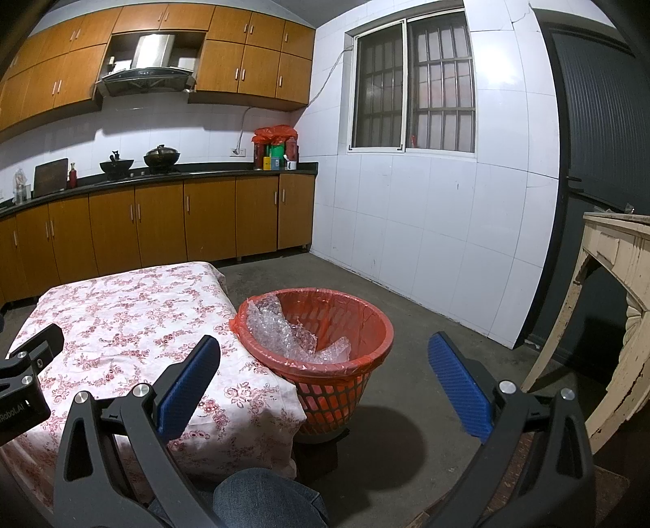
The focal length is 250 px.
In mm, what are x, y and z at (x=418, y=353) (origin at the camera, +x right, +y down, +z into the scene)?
(443, 420, 1078)

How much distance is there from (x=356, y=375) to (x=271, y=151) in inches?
91.39

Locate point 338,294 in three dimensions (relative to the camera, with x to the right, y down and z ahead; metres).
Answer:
(0.029, 0.067, 0.560)

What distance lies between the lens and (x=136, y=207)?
134.4 centimetres

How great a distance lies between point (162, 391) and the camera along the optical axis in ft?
0.219

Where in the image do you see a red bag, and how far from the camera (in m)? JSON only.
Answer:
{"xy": [325, 366], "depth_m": 0.321}

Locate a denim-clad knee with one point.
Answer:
(260, 500)

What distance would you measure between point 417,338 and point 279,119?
7.973ft

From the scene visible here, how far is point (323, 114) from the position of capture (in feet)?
6.458

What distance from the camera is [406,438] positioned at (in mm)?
639

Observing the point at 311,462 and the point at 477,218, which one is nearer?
the point at 311,462

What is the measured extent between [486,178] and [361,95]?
53.87 inches

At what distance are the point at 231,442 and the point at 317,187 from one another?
217.5 cm

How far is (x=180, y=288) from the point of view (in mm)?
512

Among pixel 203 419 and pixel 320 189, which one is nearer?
pixel 203 419

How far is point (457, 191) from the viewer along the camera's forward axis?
122.3cm

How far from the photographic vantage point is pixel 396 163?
1.516 m

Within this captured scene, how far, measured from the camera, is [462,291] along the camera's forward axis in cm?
129.1

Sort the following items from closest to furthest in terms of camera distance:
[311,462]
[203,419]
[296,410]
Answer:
[203,419], [296,410], [311,462]
